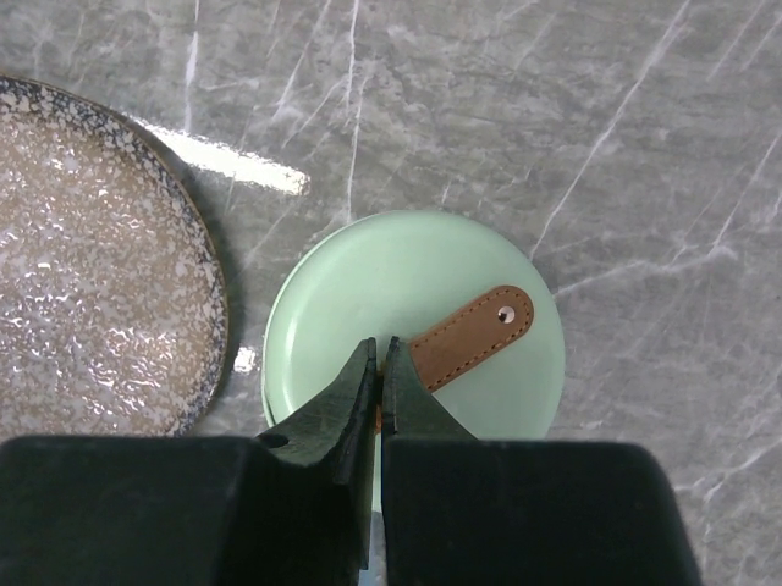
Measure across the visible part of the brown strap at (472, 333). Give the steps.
Physical span ≈ 1.9 cm
Edge pixels: (457, 310), (487, 356)
Apparent span = sqrt((487 - 457)^2 + (356 - 310)^2) = 55 px
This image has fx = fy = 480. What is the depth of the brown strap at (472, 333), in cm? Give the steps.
Distance from the camera = focal length * physical span / apparent span = 480 * 1.9 / 55 = 16.6 cm
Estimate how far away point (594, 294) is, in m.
0.348
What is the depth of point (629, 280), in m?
0.349
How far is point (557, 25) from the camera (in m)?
0.315
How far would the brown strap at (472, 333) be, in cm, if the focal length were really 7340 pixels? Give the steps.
Distance from the camera = focal length * physical span / apparent span = 7340 * 1.9 / 55 = 253.6 cm
